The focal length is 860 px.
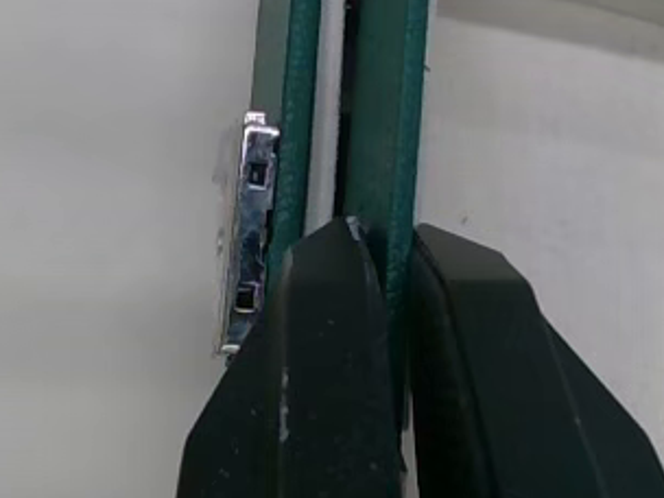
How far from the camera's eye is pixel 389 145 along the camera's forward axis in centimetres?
9.3

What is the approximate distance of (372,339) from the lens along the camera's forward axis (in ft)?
0.235

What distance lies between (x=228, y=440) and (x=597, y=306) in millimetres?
77

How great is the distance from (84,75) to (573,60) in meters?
0.093

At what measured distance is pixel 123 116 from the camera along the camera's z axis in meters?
0.165

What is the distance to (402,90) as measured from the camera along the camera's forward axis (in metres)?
0.093

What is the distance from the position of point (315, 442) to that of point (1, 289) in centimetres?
10.9

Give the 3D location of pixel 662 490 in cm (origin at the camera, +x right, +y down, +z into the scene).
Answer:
(2.4, 1.8, 6.5)

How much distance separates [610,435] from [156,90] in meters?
0.122

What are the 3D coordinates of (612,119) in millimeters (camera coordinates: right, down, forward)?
(44, -20, 133)

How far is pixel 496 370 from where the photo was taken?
70 millimetres

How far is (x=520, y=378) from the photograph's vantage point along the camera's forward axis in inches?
2.75

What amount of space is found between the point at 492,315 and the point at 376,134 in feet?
0.099

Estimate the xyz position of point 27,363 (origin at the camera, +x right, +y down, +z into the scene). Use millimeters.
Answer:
(-55, 20, 154)

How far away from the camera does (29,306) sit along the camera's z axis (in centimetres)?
15.5

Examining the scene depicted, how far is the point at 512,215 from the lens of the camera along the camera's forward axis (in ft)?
0.417

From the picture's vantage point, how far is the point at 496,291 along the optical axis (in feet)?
0.256
